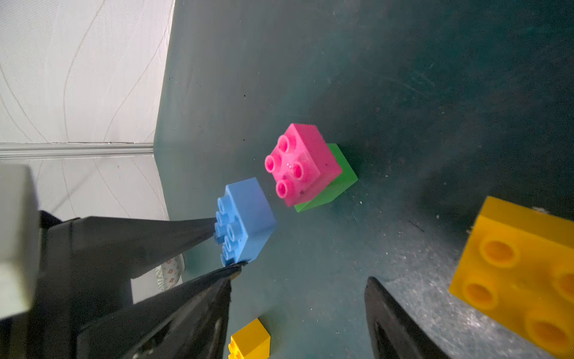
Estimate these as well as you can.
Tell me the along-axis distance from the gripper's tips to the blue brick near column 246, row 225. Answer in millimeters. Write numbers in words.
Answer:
thirty-three millimetres
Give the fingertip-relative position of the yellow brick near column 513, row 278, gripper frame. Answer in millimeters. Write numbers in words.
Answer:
right: seventy-one millimetres, then up: thirty-one millimetres, then back: eighteen millimetres
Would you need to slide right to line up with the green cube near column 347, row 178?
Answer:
yes
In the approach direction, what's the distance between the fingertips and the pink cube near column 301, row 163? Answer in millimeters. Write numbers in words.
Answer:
thirty-one millimetres
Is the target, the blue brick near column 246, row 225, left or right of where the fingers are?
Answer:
left
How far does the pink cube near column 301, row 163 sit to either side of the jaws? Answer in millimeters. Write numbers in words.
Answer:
right: four millimetres
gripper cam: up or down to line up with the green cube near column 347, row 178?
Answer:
up
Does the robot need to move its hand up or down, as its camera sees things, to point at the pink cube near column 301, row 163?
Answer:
up
